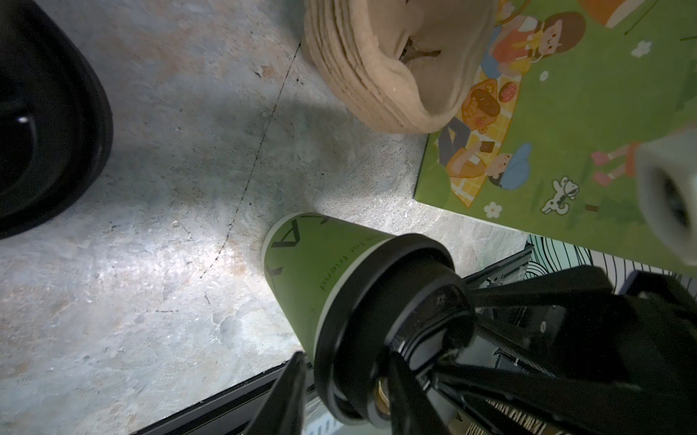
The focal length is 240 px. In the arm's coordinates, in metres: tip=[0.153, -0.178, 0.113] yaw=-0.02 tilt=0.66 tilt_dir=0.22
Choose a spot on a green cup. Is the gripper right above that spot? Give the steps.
Green cup: at (316, 248)
Where the gripper would land: (341, 365)
Gap right in the picture ≈ 0.016 m (measured parallel to the ground, though from here the point appears left of the landing spot)
Gap up in the picture ≈ 0.025 m
Picture right, in the arm's axes = (cos(yaw), sin(yaw)) = (cos(-0.02), sin(-0.02)) = (1.000, -0.020)
Picture up, in the arm's axes = (-sin(yaw), cos(yaw)) = (0.020, 1.000)
Move = gap right × picture right + gap up × picture up = 0.016 × (1.000, -0.020) + 0.025 × (0.020, 1.000) = (0.017, 0.025) m
Goal = tip + move = (0.153, -0.178) + (0.017, 0.025) = (0.170, -0.153) m
Length of the move = √(0.017² + 0.025²) = 0.030 m
Lined up (within 0.02 m)? 0.030 ≥ 0.02, so no
